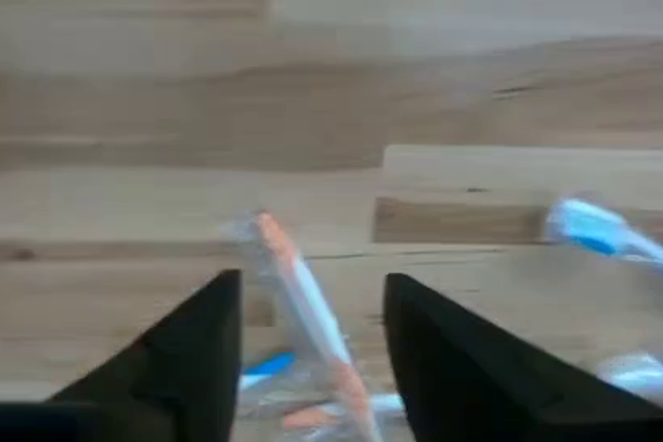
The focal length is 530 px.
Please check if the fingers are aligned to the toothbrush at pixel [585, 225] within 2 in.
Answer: no
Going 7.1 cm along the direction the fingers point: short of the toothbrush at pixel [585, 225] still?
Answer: yes
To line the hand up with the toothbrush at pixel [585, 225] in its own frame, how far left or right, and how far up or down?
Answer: 4.9 in to the right, then 1.0 in down
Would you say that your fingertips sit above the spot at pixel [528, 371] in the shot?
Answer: yes
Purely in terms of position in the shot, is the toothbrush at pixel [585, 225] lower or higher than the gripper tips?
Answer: higher
